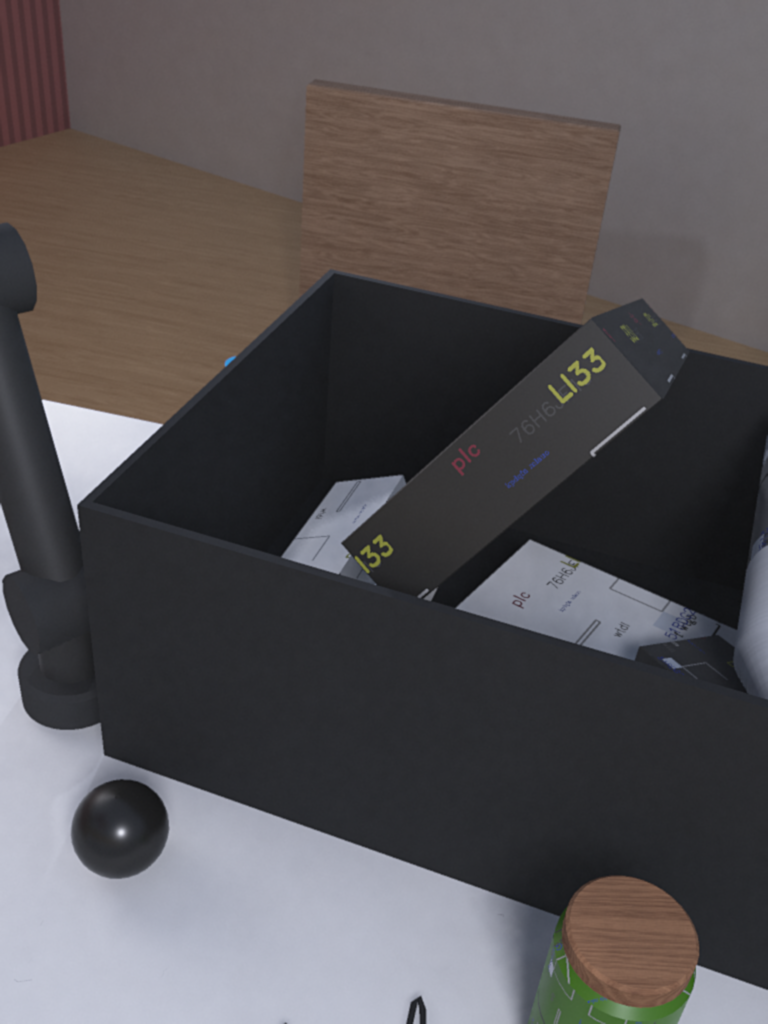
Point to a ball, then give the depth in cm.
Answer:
(120, 829), 65.6 cm

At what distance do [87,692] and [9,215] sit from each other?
351.4cm

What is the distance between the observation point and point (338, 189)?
2.61 meters

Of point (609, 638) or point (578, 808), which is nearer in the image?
point (578, 808)

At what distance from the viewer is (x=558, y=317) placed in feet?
8.71

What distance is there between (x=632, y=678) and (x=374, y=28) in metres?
3.59

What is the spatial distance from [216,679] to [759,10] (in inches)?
118.32

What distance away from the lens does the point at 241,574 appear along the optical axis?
0.63 m

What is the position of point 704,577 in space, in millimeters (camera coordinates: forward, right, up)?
(984, 293, -60)

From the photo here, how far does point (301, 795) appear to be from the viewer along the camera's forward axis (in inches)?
28.23

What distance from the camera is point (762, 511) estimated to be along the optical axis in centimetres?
76.5

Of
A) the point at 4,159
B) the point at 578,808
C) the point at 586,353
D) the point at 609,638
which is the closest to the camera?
the point at 586,353

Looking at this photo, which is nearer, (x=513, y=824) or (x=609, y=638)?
(x=513, y=824)

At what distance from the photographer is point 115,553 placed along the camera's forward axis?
653 mm

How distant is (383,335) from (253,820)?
0.44 m

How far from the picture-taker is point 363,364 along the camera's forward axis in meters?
0.99

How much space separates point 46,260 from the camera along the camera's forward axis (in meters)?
3.59

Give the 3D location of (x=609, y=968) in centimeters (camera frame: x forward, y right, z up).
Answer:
(52.6, 11.0, -22.3)
